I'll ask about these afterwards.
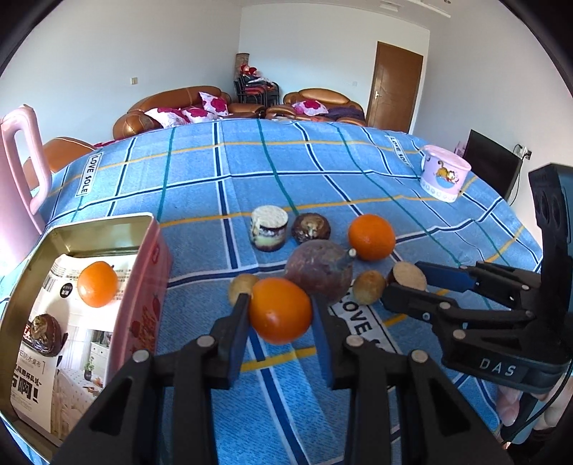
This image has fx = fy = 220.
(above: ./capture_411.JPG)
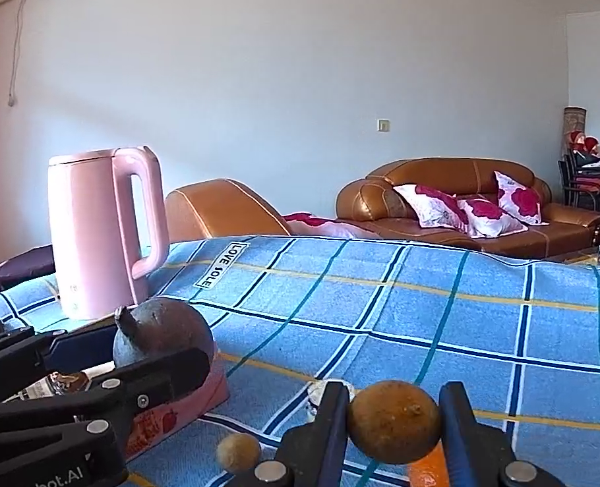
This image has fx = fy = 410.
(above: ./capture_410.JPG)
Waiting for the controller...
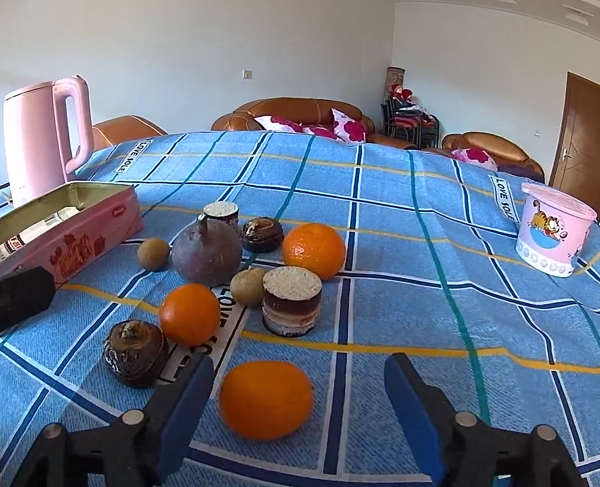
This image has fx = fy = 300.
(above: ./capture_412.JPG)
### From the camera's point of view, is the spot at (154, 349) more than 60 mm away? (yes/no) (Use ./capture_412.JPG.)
Yes

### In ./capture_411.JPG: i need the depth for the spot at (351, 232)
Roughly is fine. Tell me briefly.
That's 193 mm.

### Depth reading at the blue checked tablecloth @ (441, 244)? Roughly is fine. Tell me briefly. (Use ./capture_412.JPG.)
Its depth is about 279 mm.

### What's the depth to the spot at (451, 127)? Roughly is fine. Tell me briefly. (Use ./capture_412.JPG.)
It's 3586 mm away.

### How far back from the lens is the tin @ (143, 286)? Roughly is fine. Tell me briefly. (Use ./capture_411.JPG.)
Approximately 119 mm.

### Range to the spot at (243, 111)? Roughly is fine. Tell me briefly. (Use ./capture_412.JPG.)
I'd say 2478 mm.

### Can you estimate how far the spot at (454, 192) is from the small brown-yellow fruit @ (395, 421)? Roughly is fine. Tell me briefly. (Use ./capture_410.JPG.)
approx 2870 mm

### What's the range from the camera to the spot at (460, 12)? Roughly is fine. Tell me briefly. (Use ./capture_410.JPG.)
Depth: 2922 mm.

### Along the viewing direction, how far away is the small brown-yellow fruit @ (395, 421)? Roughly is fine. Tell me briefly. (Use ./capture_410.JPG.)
About 99 mm from the camera.

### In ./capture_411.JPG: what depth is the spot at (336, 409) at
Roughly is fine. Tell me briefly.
100 mm or so.

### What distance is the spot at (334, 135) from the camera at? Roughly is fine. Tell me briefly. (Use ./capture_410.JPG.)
Roughly 2711 mm from the viewpoint.

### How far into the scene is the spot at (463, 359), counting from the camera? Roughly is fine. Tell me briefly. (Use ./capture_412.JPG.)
147 mm or so.

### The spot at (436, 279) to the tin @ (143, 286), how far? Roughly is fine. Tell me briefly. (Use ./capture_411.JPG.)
Approximately 221 mm.

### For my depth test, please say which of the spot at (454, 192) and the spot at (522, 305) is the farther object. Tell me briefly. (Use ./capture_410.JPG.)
It would be the spot at (454, 192).

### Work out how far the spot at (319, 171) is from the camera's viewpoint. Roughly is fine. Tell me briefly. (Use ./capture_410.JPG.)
I'd say 2721 mm.

